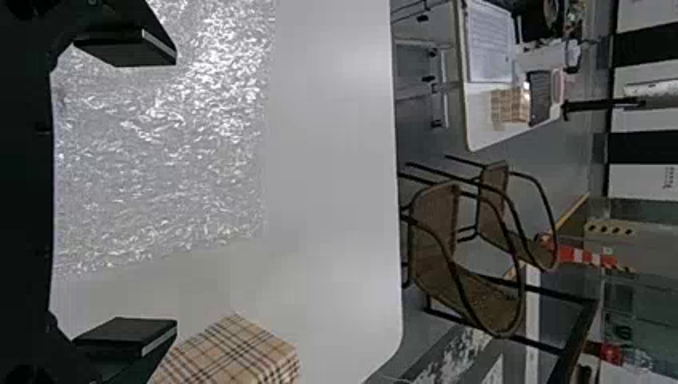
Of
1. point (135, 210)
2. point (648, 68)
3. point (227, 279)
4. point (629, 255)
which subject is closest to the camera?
point (135, 210)

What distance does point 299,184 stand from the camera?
44.3 centimetres

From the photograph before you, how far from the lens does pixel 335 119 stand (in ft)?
1.588

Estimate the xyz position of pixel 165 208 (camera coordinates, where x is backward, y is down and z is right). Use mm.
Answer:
(-296, 16, -153)

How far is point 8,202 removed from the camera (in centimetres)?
8.4

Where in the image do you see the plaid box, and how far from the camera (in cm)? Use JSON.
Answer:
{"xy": [231, 352], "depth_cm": 30.7}

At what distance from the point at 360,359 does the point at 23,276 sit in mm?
535

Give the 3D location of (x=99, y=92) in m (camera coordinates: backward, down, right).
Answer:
(-0.252, -0.072, -0.179)

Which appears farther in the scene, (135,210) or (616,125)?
(616,125)

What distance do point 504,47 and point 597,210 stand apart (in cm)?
893.6

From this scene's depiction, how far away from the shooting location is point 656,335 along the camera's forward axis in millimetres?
7756

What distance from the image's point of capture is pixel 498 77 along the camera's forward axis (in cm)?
116.2

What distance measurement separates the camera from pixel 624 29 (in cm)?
780.6

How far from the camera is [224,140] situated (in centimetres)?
32.2

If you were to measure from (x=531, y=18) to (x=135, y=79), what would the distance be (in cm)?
145.8

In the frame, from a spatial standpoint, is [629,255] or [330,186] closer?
[330,186]

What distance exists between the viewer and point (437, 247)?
1554 millimetres

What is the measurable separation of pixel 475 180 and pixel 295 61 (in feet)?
5.418
